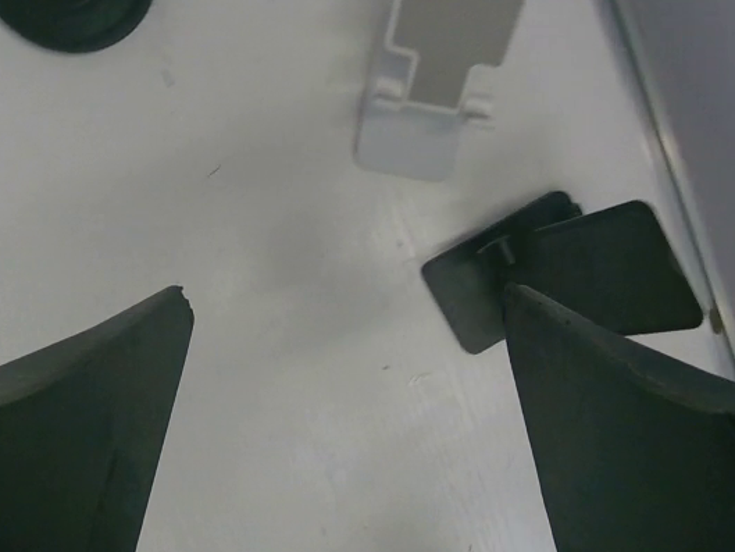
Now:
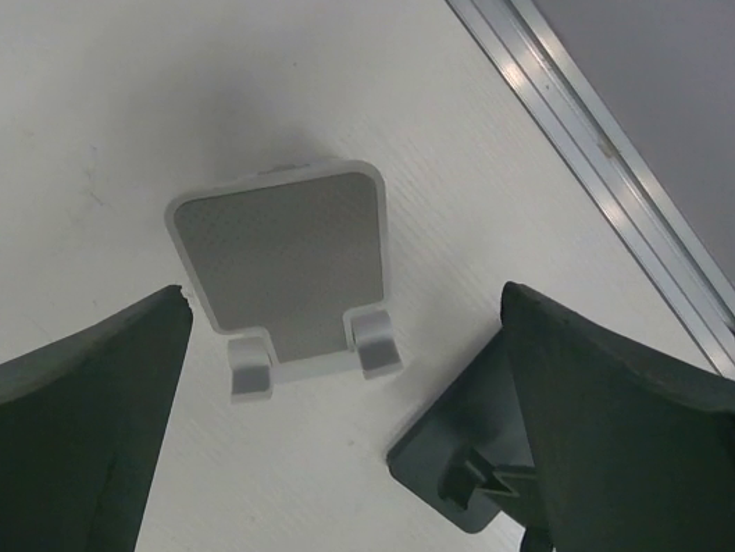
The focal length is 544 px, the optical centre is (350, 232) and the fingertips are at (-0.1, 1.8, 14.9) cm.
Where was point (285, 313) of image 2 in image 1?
[436, 46]
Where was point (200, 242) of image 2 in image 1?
out of view
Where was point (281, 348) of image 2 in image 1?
[416, 83]
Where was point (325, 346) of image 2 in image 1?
[444, 98]
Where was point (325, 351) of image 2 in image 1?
[441, 102]
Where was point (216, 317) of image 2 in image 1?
[394, 30]
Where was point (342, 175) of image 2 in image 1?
out of view
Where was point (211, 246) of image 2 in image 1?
out of view
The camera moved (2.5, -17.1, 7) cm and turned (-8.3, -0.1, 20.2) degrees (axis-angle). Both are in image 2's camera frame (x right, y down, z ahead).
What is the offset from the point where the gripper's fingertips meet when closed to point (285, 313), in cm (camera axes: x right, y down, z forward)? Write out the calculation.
In image 1: (436, 46)
Lens distortion: small
With the camera's turn undone = (436, 46) rotated by (8.3, 0.1, -20.2) degrees = (354, -66)
Shift in y = -66 - 313 = -379 px
Pixels from centre = -66 - 232 = -298 px
Depth = (focal length * move down - pixels from centre * move ahead) / shift = (544 * (-17.1) - (-298) * 7) / (-379) = (-9302.4 - (-2086)) / (-379) = -7216.4 / (-379) = 19.0 cm
Right of the camera = (x - centre x) * depth / focal length = (285 - 350) * 19.0 / 544 = -2.3 cm
Down from the camera = (y - centre y) * depth / focal length = (313 - 232) * 19.0 / 544 = 2.8 cm
From the fingertips = (right, down, depth) - fingertips = (-2.3, 2.8, 19.0) - (-0.1, 1.8, 14.9) = (-2.2, 1.0, 4.1) cm
Between the fingers? no
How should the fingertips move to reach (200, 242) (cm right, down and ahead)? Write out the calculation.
In image 1: out of view, so can't triangulate
Depth by eye ~ 16.3 cm
Right of the camera = (x - centre x) * depth / focal length = (200 - 350) * 16.3 / 544 = -4.5 cm
Down from the camera = (y - centre y) * depth / focal length = (242 - 232) * 16.3 / 544 = 0.3 cm
From the fingertips = (right, down, depth) - fingertips = (-4.5, 0.3, 16.3) - (-0.1, 1.8, 14.9) = (-4.4, -1.5, 1.4) cm
Between the fingers? no
